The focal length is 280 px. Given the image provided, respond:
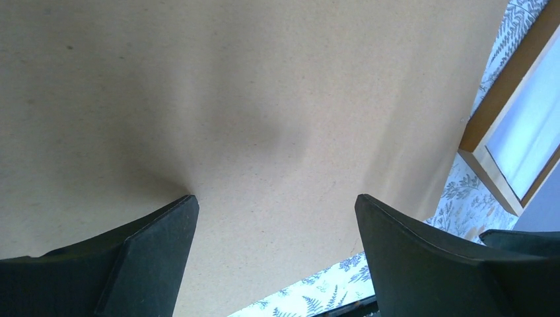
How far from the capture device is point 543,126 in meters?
0.411

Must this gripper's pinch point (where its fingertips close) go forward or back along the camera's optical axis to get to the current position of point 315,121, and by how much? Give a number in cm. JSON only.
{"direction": "forward", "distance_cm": 2.9}

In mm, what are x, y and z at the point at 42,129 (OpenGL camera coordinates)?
(-90, 12, -106)

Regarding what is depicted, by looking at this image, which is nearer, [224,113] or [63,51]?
[63,51]

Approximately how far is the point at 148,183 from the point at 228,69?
6.7cm

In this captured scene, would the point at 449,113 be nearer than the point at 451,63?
No

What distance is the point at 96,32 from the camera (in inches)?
4.05

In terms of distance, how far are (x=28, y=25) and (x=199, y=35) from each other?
0.186ft

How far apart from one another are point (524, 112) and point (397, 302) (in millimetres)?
382

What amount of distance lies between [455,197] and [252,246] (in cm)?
28.7

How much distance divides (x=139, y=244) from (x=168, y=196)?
0.195 ft

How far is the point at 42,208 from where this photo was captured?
0.117 metres

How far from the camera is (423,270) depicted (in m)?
0.080

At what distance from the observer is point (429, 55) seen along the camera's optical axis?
0.211 m

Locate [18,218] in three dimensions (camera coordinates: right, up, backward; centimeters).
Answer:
(-10.7, -2.3, -11.4)

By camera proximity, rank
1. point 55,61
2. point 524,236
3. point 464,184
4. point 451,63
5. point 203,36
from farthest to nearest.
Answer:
point 464,184 → point 524,236 → point 451,63 → point 203,36 → point 55,61

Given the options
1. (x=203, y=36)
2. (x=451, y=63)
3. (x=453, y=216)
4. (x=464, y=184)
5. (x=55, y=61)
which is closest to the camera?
(x=55, y=61)

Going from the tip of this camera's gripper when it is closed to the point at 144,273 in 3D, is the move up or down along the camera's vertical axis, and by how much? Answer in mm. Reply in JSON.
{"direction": "down", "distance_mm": 18}

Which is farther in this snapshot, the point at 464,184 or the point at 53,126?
the point at 464,184

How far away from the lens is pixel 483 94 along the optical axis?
0.281 m

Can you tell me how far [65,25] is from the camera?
98 millimetres

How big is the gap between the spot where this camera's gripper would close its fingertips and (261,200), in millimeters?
34

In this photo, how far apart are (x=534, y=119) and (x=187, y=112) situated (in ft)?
1.522

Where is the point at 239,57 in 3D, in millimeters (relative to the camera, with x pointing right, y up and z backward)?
(-20, 50, -135)

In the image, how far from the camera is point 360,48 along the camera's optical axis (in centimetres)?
17.3

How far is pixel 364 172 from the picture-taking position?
0.747 ft

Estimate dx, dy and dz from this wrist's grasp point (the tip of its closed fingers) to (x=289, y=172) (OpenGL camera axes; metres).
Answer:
(0.007, 0.012, -0.034)
